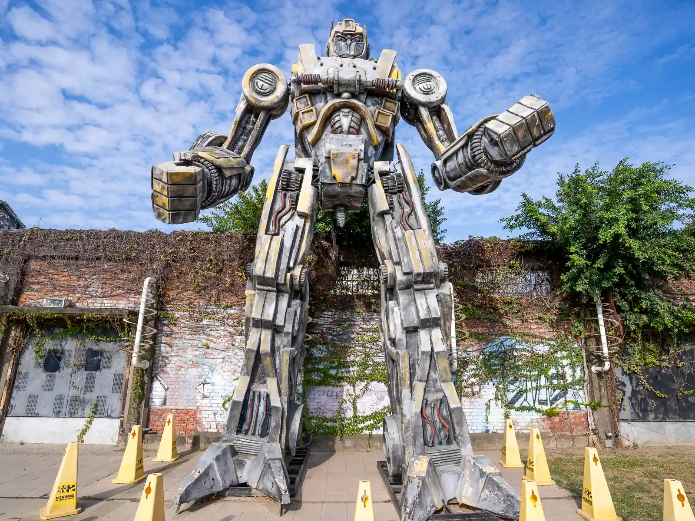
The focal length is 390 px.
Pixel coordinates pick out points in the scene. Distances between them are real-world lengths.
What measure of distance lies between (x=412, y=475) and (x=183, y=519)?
1965mm

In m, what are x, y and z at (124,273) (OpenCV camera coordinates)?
(-3.99, 0.24, 6.90)

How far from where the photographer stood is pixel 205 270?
22.7ft

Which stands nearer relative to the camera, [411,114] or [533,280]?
[411,114]

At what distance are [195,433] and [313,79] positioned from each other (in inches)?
216

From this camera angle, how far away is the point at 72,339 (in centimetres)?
659

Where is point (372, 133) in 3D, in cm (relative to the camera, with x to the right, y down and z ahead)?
(28, -144, 441)

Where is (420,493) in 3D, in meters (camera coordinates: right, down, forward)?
(0.59, 1.88, 3.11)

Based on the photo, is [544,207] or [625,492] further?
[544,207]

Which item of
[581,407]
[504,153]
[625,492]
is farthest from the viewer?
[581,407]

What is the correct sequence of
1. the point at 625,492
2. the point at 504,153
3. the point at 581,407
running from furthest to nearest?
the point at 581,407 > the point at 625,492 > the point at 504,153

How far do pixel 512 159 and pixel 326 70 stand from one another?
235cm

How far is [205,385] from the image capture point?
20.8ft

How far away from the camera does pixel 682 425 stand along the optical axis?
6555 millimetres

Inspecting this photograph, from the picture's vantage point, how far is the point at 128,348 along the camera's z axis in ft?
21.2

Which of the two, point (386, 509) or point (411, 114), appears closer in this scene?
point (386, 509)

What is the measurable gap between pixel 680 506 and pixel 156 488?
3558 millimetres

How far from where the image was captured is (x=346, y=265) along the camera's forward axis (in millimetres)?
6887

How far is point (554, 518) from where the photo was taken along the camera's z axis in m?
3.33

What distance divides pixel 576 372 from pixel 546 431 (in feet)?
3.68

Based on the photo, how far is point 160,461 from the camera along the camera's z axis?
16.7 ft

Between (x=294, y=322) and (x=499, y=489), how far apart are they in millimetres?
2380

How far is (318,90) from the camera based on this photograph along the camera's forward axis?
14.6 feet
